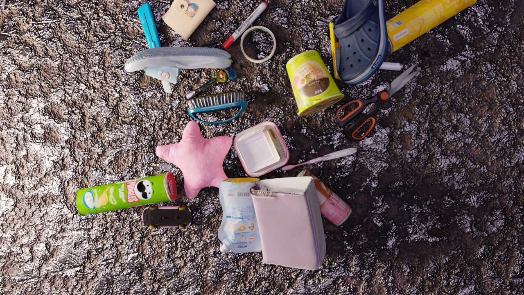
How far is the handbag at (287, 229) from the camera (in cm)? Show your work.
Edges: (287, 177), (287, 266)
Actual size parallel to the image plane ≈ 20.4 cm
Apparent size = 266 - 177 = 89 px
Focal length ≈ 380 px
Depth = focal length × actual size / apparent size = 380 × 20.4 / 89 = 87.1 cm
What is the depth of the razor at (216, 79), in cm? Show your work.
Edges: (186, 94), (234, 72)
Actual size parallel to the image plane ≈ 13.0 cm
Apparent size = √((234 - 186)² + (94 - 72)²) = 53 px
Depth = focal length × actual size / apparent size = 380 × 13.0 / 53 = 93.2 cm
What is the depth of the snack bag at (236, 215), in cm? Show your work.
Edges: (237, 177), (240, 253)
Actual size parallel to the image plane ≈ 18.1 cm
Apparent size = √((240 - 237)² + (253 - 177)²) = 76 px
Depth = focal length × actual size / apparent size = 380 × 18.1 / 76 = 90.5 cm
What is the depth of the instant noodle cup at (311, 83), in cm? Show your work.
Edges: (296, 55), (323, 109)
Actual size parallel to the image plane ≈ 13.8 cm
Apparent size = √((323 - 296)² + (109 - 55)²) = 60 px
Depth = focal length × actual size / apparent size = 380 × 13.8 / 60 = 87.4 cm
